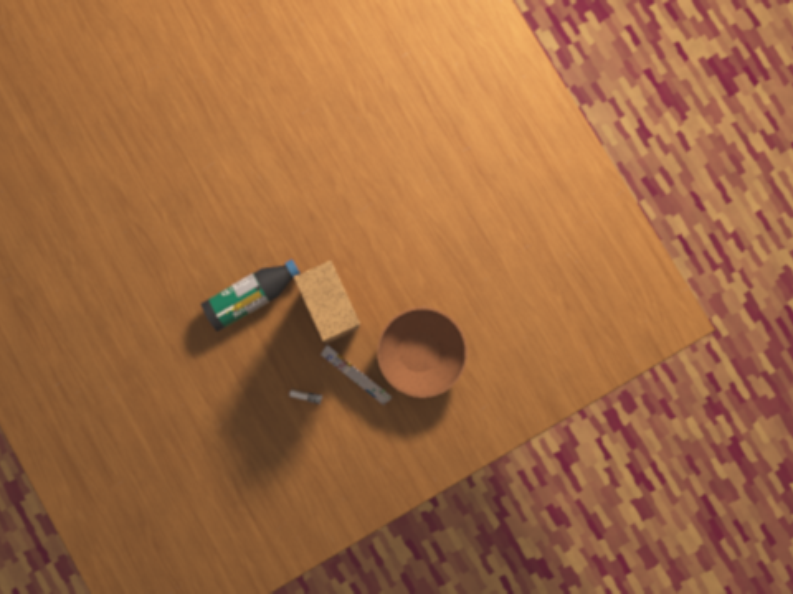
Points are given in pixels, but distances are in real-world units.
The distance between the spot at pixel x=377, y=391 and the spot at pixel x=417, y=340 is 4.2 inches.
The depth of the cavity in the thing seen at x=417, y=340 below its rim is 2.0 inches.
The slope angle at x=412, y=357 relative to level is 1°.
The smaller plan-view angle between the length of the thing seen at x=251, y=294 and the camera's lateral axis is 30°.
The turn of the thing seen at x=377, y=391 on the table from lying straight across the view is 38°.
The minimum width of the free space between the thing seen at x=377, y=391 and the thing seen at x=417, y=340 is 0.6 inches.
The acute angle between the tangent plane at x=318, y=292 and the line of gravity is 90°.
